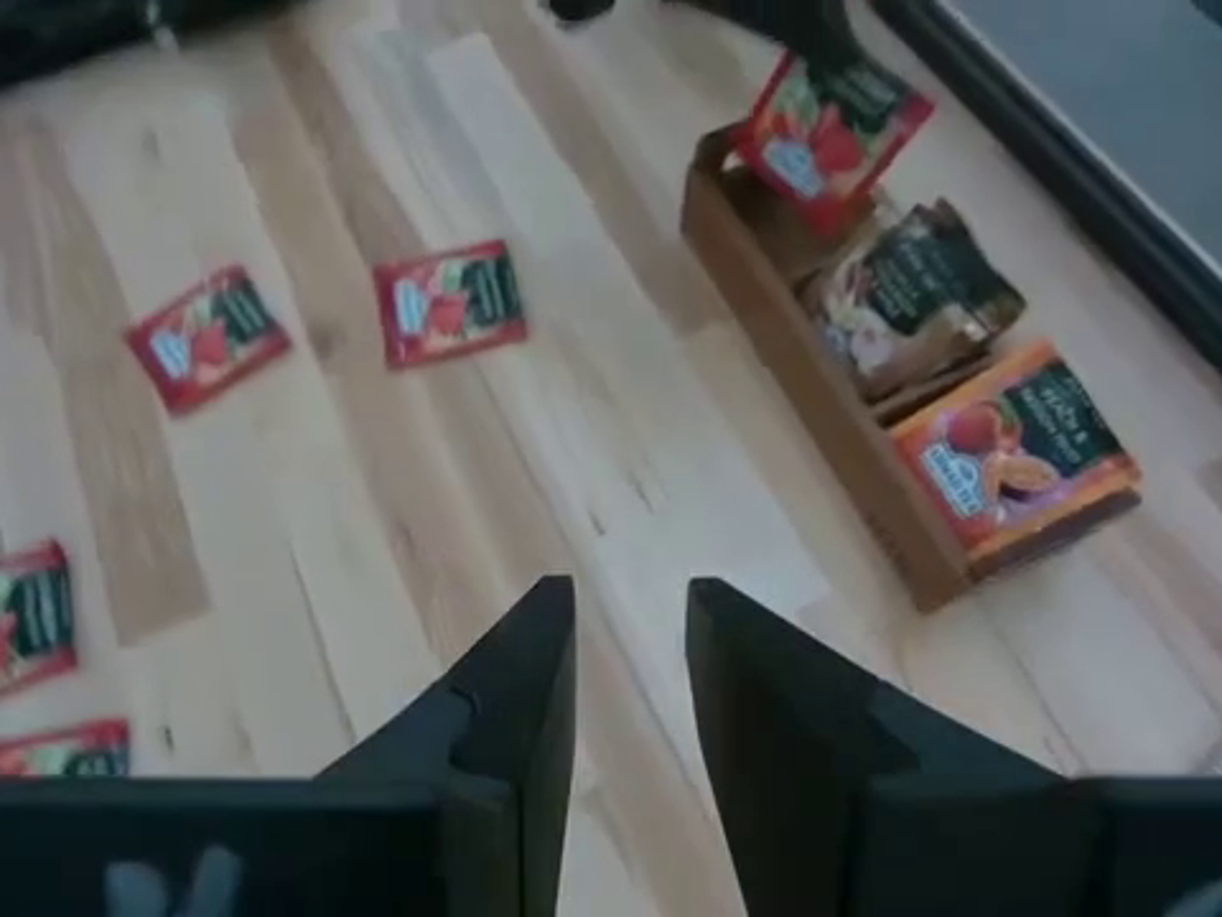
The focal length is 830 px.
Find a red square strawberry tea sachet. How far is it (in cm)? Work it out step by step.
Location: (451, 301)
Opposite edges: (383, 319), (515, 289)
Span in pixels = sqrt((515 - 383)**2 + (319 - 289)**2) = 135 px
Physical span ~ 7.3 cm
Depth = focal length * physical span / span in pixels = 830 * 7.3 / 135 = 44.9 cm
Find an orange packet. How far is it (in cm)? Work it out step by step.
Location: (1017, 457)
Opposite edges: (968, 384), (1062, 526)
Span in pixels = sqrt((1062 - 968)**2 + (526 - 384)**2) = 170 px
Physical span ~ 6.7 cm
Depth = focal length * physical span / span in pixels = 830 * 6.7 / 170 = 32.7 cm
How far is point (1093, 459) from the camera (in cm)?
31.6
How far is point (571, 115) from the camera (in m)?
0.50
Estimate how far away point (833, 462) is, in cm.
39.1
